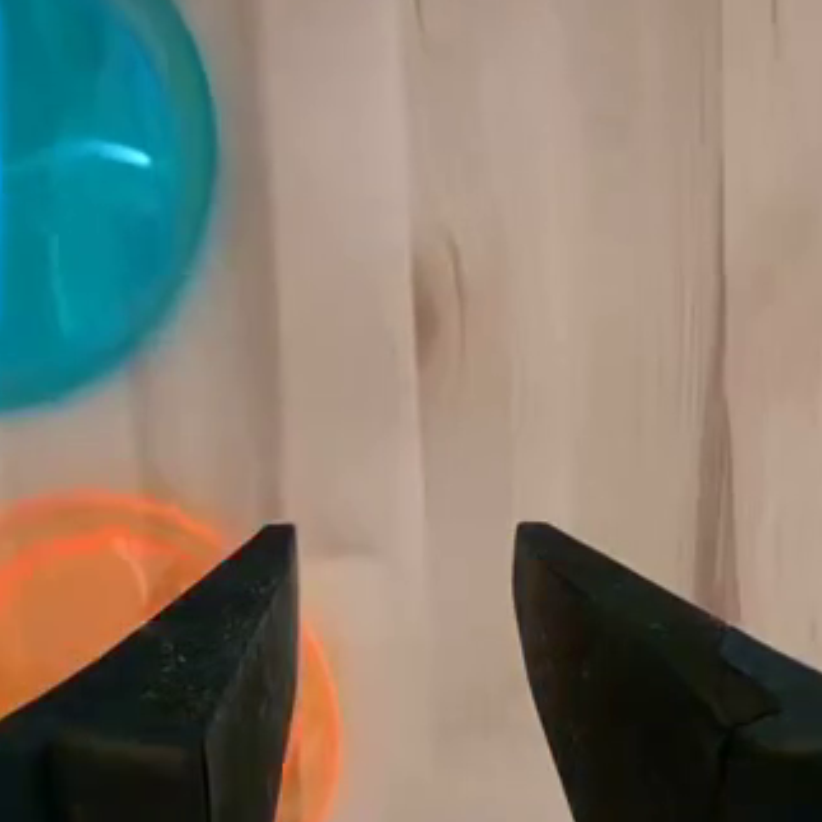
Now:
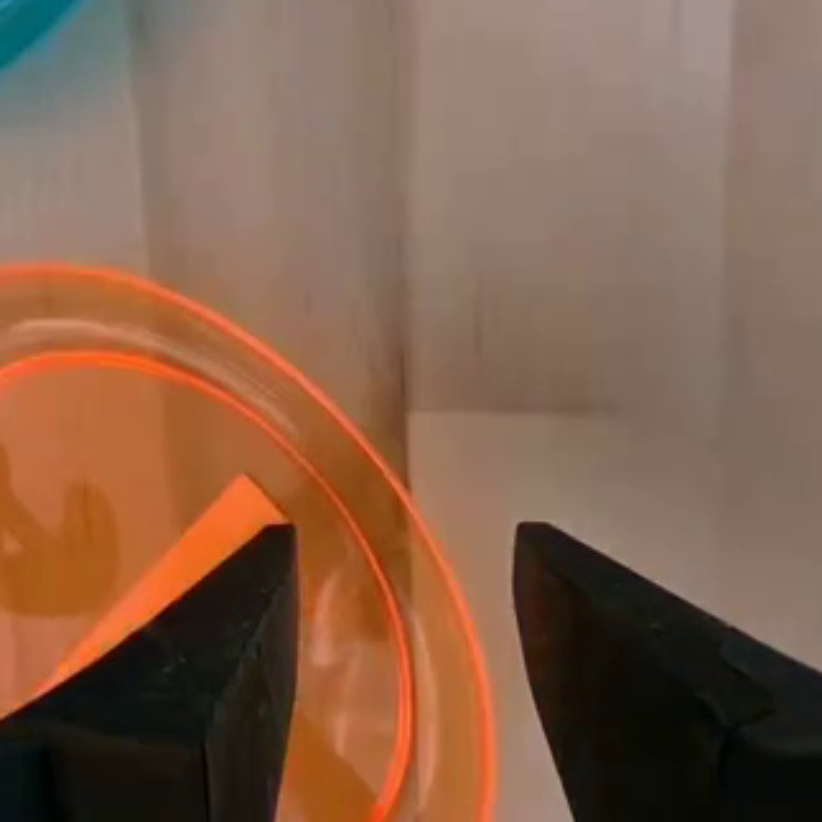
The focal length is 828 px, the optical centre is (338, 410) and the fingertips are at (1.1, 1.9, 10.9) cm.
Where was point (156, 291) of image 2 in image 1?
[147, 507]
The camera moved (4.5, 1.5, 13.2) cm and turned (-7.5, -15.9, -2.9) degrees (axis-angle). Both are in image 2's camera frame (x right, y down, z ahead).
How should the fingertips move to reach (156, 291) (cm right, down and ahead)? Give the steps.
In image 1: (147, 507)
Lens distortion: small
Corrected for the turn = (147, 507) rotated by (7.5, 15.9, 2.9) degrees = (379, 393)
Parallax in x = 379 - 156 = 223 px
Pixels from centre = 379 - 338 = 41 px
Depth = (focal length * move right - pixels from centre * move ahead) / parallax = (828 * 4.5 - 41 * 13.2) / 223 = (3726 - 541.2) / 223 = 3184.8 / 223 = 14.3 cm
Right of the camera = (x - centre x) * depth / focal length = (156 - 338) * 14.3 / 828 = -3.1 cm
Down from the camera = (y - centre y) * depth / focal length = (291 - 410) * 14.3 / 828 = -2.1 cm
From the fingertips = (right, down, depth) - fingertips = (-3.1, -2.1, 14.3) - (1.1, 1.9, 10.9) = (-4.2, -4.0, 3.4) cm
If I closed now, would that point be between the fingertips? no
